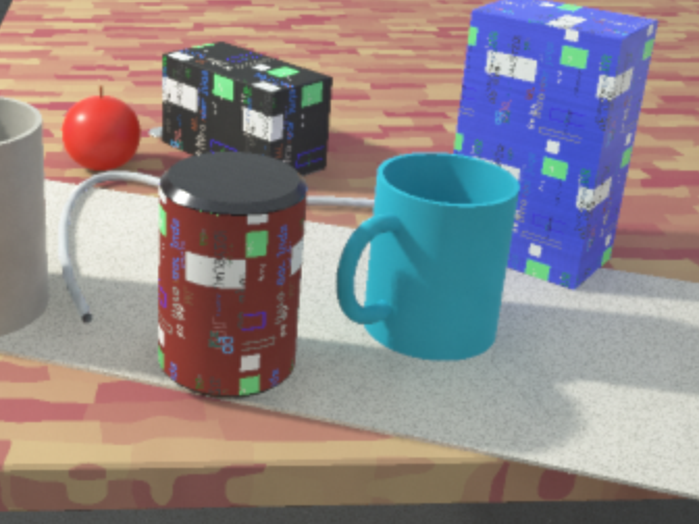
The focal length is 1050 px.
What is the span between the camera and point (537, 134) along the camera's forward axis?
0.655 m

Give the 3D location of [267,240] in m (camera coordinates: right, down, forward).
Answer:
(-0.039, -0.010, 0.499)

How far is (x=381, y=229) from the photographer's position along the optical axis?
0.555m

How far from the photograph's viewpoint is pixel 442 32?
4.098 ft

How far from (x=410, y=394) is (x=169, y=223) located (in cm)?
15.7

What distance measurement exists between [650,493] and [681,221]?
0.996 ft

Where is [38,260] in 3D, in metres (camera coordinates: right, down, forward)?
(-0.175, 0.000, 0.577)

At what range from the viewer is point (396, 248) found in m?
0.571

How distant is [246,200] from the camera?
49.2cm

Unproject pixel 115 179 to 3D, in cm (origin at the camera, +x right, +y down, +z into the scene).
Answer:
(-17.6, -6.2, 77.3)

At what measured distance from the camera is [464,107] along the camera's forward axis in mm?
675

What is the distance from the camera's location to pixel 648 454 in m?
0.534

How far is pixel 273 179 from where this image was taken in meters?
0.517

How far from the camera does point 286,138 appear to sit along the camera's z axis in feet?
2.571
